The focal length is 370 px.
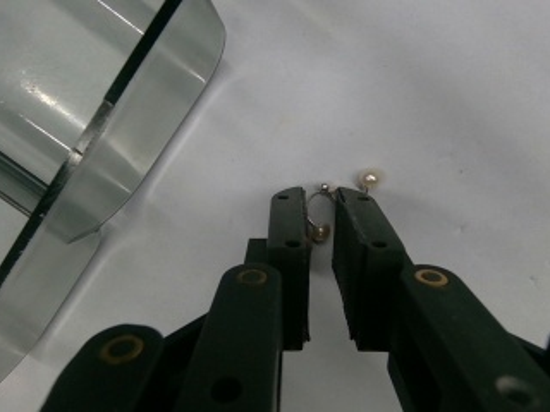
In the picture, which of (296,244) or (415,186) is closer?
(296,244)

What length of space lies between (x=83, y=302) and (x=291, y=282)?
7.8 cm

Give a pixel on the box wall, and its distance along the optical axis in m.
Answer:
(54, 129), 0.107 m

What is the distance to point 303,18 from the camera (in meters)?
0.10

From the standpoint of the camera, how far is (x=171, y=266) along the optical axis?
0.11 metres

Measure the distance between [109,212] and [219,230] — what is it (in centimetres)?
3.0

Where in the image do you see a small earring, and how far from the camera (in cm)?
(370, 179), 10.5 cm

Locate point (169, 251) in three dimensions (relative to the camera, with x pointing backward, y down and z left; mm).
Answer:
(-112, 14, 31)

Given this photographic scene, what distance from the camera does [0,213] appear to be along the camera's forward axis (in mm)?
113

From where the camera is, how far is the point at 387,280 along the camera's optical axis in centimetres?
7.1

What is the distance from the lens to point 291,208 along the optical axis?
8.4 centimetres

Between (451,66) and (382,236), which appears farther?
(451,66)

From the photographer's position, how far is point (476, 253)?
0.11 metres

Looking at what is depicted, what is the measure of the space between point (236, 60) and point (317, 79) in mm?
22

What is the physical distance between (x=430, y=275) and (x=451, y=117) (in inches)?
2.11

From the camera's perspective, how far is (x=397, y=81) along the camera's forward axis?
0.328ft

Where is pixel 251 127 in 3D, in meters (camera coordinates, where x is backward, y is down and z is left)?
(-0.105, -0.022, 0.006)

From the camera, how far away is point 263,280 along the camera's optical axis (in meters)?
0.07
